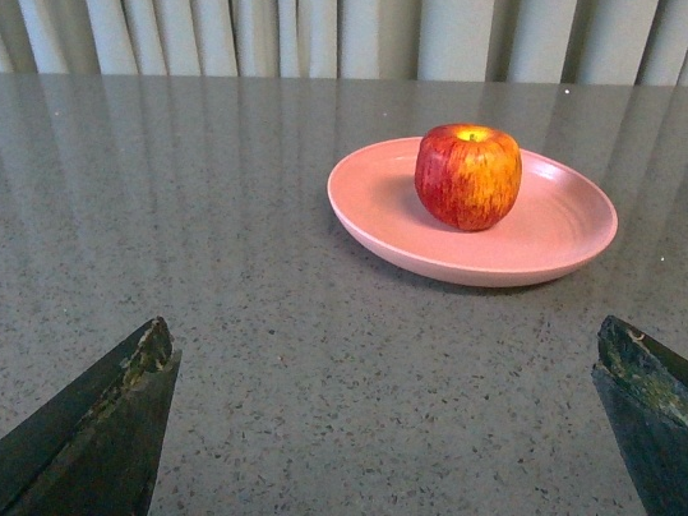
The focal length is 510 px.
What distance lies between the plate near (562, 221) and the tips of the gripper? Round it.
=> It measures 30 centimeters.
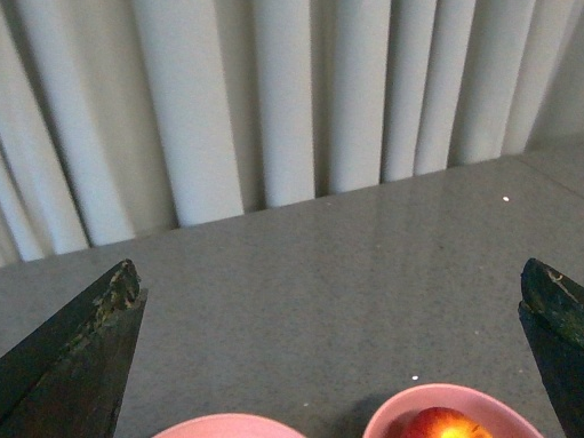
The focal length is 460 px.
What distance lies between the bowl near (389, 421) and the tips of the gripper? Round it.
=> It measures 29 centimeters.
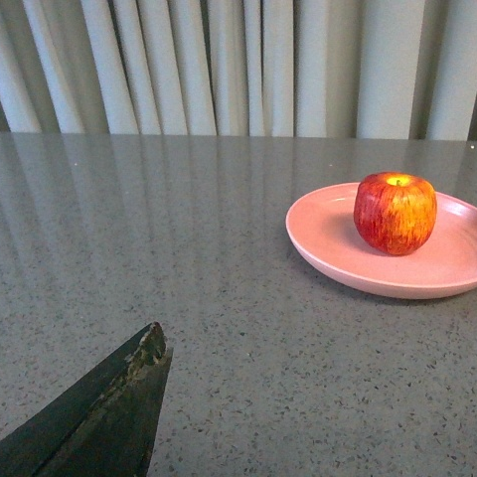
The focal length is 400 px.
What distance lies between the apple near (396, 203) and the tips of the gripper? Round it.
=> It measures 24 centimeters.
